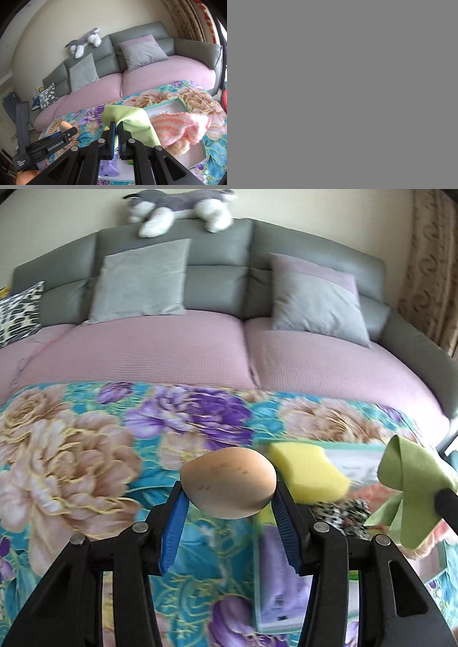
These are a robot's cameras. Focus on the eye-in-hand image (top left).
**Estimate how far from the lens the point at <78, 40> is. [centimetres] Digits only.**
96.8

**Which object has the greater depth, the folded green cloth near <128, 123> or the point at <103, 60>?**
point at <103, 60>

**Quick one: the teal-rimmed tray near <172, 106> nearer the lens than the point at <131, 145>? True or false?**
false

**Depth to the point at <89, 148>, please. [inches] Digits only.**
2.5

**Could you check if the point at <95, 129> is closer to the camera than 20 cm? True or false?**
false

